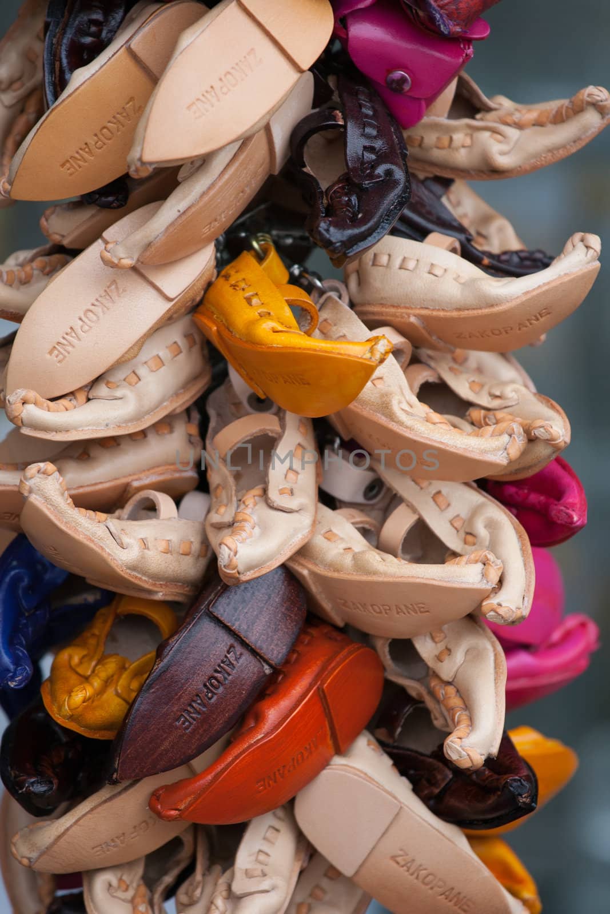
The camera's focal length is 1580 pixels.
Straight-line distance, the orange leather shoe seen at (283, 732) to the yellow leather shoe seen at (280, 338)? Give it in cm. approx 9.3 cm
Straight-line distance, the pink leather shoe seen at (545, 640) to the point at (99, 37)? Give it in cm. approx 23.5 cm
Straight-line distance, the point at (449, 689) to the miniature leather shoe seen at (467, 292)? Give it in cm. approx 9.6 cm
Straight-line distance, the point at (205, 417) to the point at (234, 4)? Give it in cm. approx 11.2 cm
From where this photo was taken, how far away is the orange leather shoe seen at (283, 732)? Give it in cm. I'd say 37.0 cm.
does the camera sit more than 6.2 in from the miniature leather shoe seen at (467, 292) Yes
